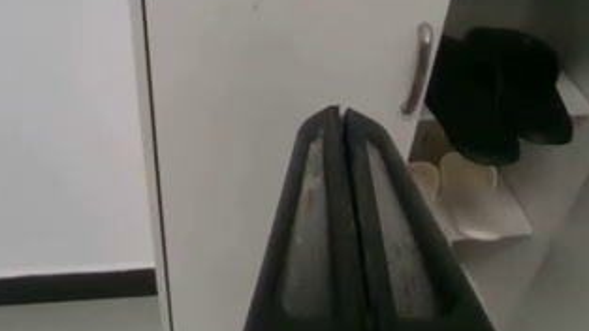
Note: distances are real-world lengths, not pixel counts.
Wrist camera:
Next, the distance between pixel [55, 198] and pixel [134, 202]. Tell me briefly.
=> Estimated: 9.5 centimeters.
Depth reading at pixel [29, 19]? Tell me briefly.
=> 60.3 centimeters from the camera.
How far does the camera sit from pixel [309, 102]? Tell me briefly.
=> Estimated at 43.8 centimeters.
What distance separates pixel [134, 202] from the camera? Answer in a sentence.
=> It's 78.3 centimeters away.
